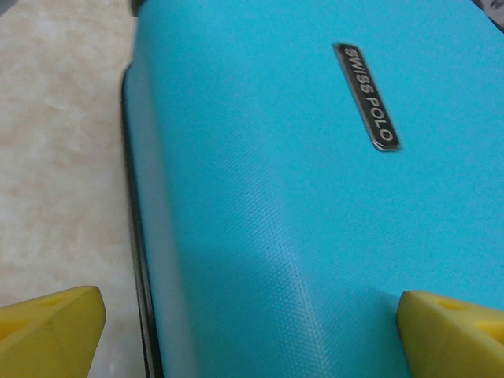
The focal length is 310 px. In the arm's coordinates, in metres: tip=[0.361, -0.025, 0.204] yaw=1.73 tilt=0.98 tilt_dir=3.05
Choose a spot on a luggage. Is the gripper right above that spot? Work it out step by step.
Luggage: pixel (299, 236)
Spot straight below the gripper: (249, 304)
Error right in the image: about 0.013 m
Error up in the image: about 0.020 m
Image right, in the arm's axes = (cos(yaw), sin(yaw)) = (cos(1.73), sin(1.73)) = (-0.159, 0.987)
Image up, in the arm's axes = (-sin(yaw), cos(yaw)) = (-0.987, -0.159)
Move = error right * image right + error up * image up = 0.013 * (-0.159, 0.987) + 0.020 * (-0.987, -0.159) = (-0.022, 0.010) m
Goal = tip + move = (0.361, -0.025) + (-0.022, 0.010) = (0.339, -0.015) m
Length of the move = sqrt((-0.022)^2 + 0.010^2) = 0.024 m
Lined up (within 0.02 m)? 0.024 >= 0.02, so no
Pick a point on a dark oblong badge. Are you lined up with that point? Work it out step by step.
Dark oblong badge: pixel (366, 96)
Spot straight below the gripper: (249, 304)
Error right in the image: about 0.051 m
Error up in the image: about 0.090 m
Image right, in the arm's axes = (cos(yaw), sin(yaw)) = (cos(1.73), sin(1.73)) = (-0.159, 0.987)
Image up, in the arm's axes = (-sin(yaw), cos(yaw)) = (-0.987, -0.159)
Move = error right * image right + error up * image up = 0.051 * (-0.159, 0.987) + 0.090 * (-0.987, -0.159) = (-0.097, 0.036) m
Goal = tip + move = (0.361, -0.025) + (-0.097, 0.036) = (0.264, 0.011) m
Length of the move = sqrt((-0.097)^2 + 0.036^2) = 0.103 m
Lined up (within 0.02 m)? 0.103 >= 0.02, so no
